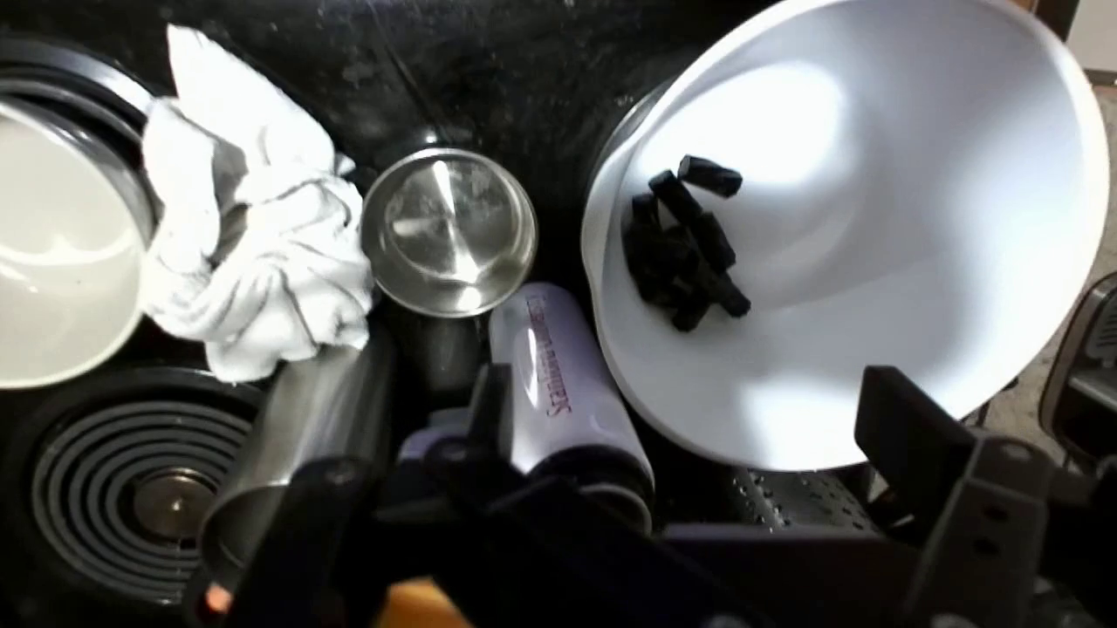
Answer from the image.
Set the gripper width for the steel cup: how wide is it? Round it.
11 centimeters
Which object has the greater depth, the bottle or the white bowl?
The white bowl
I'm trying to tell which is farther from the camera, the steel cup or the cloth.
The steel cup
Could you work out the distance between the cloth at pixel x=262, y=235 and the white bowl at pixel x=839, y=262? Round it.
37 centimeters
